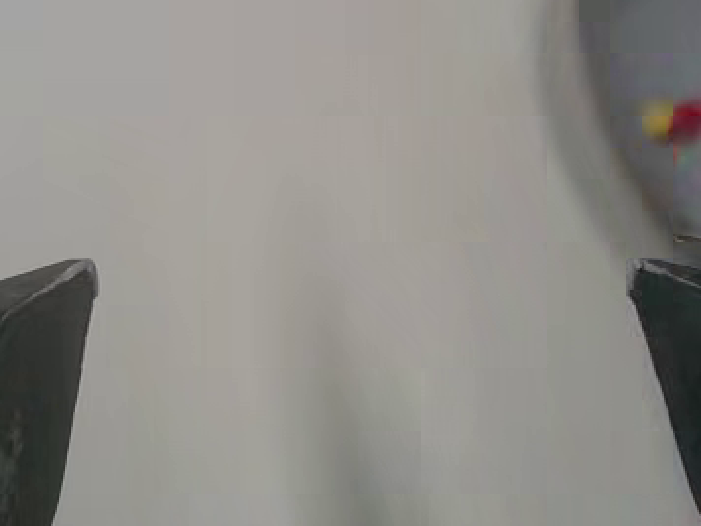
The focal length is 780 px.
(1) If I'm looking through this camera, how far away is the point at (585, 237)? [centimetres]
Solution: 19.6
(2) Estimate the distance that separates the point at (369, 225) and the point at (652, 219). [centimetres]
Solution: 7.1
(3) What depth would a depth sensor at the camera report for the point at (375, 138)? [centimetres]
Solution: 21.6
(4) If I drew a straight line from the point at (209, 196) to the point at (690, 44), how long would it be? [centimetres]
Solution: 14.1
